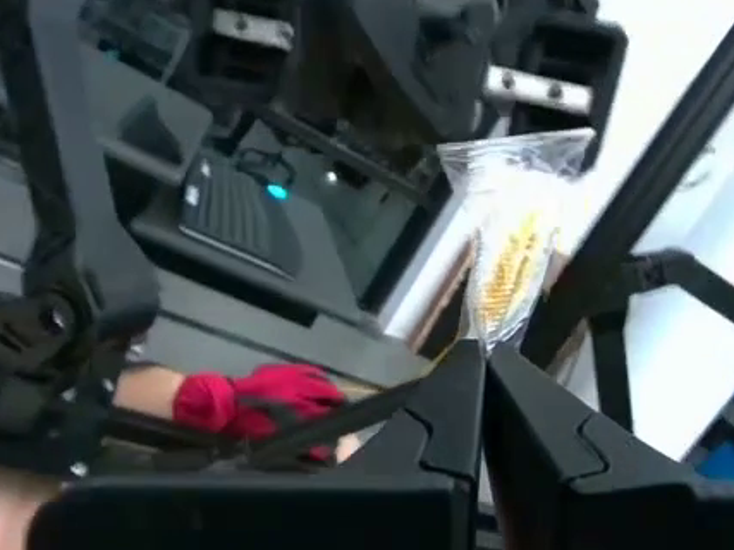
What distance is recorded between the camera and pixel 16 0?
0.378 metres

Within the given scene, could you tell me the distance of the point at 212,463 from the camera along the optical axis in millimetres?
475

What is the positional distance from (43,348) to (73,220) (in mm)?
86

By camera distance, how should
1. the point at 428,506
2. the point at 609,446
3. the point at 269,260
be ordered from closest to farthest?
the point at 428,506 → the point at 609,446 → the point at 269,260

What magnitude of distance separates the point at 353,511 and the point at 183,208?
2.805 ft

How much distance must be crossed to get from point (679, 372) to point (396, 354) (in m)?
1.647

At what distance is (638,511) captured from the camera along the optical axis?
4.1 cm

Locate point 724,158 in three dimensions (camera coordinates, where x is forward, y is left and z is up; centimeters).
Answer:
(292.5, -201.9, 65.6)

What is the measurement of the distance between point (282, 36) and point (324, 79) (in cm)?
6.2

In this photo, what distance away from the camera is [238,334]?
2.726 meters

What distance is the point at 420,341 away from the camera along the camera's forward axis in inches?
144.50

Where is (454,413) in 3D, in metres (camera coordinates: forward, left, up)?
(0.072, -0.012, -0.018)

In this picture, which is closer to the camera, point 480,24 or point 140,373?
point 480,24

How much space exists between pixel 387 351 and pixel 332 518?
11.406 feet

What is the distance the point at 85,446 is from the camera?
0.439 m

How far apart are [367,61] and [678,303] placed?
3.198 m

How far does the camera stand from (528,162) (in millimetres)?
114

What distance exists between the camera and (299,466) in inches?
22.15

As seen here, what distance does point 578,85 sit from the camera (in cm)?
23.0

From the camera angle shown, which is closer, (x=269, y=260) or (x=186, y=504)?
(x=186, y=504)

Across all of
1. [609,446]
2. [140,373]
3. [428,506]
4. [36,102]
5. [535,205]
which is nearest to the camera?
[428,506]

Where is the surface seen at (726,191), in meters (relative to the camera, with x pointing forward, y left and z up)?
(2.872, -1.990, 0.462)
